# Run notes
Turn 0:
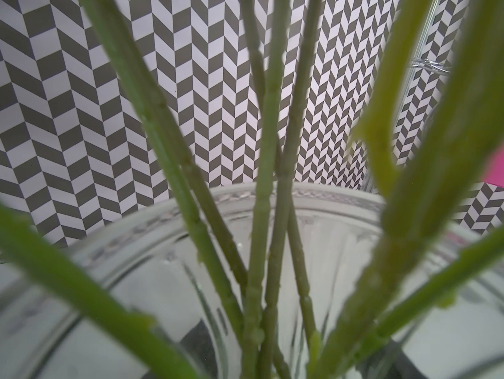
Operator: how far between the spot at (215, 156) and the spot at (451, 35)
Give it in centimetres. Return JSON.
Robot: {"estimate_cm": 68.4}
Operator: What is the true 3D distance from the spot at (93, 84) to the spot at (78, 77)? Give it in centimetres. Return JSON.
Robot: {"estimate_cm": 1.6}
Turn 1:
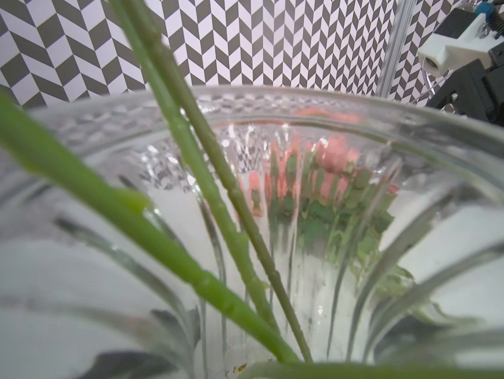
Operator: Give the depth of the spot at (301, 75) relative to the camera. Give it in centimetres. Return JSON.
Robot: {"estimate_cm": 53.8}
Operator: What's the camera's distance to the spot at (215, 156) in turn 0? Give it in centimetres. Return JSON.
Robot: {"estimate_cm": 44.3}
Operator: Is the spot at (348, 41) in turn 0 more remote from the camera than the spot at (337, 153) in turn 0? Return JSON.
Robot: {"estimate": false}
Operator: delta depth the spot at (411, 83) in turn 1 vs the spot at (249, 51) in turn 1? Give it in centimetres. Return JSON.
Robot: {"estimate_cm": 20.2}
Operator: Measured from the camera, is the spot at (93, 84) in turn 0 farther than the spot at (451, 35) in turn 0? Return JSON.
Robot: {"estimate": false}
